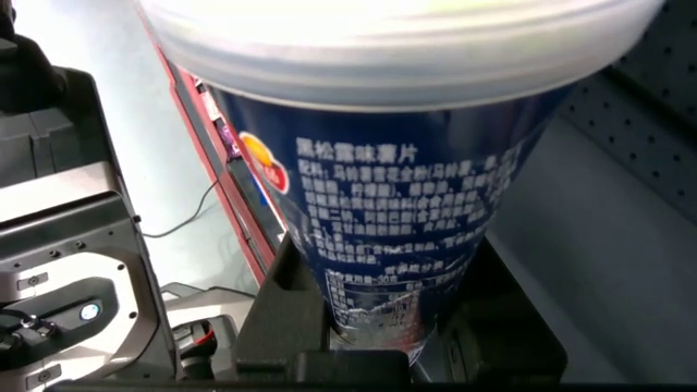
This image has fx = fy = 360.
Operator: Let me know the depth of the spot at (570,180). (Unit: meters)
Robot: 0.315 meters
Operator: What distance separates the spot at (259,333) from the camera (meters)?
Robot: 0.077 meters
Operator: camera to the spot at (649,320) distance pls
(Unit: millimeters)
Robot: 254 millimeters
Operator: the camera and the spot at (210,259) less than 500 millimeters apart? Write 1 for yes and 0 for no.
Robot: 0
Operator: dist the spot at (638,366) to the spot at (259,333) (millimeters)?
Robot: 292 millimeters
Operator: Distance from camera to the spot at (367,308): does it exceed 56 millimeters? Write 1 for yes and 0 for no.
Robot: 1
